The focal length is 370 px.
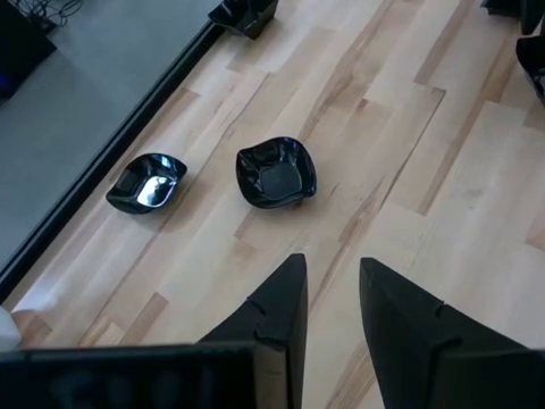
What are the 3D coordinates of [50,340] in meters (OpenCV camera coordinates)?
(-0.252, 0.155, 0.436)

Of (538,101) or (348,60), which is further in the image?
(348,60)

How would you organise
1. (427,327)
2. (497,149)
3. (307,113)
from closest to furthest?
(427,327)
(497,149)
(307,113)

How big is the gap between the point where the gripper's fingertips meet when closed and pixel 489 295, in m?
0.265

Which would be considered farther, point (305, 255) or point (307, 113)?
point (307, 113)

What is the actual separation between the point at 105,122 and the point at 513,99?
1999mm

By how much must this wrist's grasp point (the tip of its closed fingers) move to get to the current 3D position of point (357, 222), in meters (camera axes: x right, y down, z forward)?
(0.069, -0.002, 0.267)

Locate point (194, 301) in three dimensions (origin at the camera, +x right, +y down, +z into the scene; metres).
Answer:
(-0.082, 0.103, 0.397)

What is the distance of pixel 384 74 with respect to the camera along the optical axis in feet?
1.467

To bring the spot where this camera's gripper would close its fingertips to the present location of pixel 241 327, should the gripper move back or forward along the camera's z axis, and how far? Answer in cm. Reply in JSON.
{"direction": "back", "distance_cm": 4.3}

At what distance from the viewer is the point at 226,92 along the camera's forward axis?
52.3 cm

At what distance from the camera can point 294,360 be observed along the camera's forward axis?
7.2 centimetres

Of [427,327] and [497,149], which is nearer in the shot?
[427,327]

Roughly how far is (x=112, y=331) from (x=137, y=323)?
0.031 m

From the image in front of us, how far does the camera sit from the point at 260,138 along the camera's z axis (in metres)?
0.467

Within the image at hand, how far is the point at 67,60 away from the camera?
2.361m

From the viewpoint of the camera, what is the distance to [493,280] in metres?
0.307

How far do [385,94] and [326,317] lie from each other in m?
0.269

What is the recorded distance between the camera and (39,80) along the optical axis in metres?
2.362

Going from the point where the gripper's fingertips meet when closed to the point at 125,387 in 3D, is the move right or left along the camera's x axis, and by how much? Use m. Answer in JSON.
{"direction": "left", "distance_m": 0.034}

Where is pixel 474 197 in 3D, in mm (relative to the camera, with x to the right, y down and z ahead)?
(198, -7, 345)

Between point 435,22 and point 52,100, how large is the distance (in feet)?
7.656

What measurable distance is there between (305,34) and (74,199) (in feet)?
1.279

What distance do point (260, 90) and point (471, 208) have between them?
309 millimetres

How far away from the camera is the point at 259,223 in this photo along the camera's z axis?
1.355ft

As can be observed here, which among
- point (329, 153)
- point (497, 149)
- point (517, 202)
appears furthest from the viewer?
point (329, 153)

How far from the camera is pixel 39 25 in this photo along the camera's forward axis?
98.12 inches
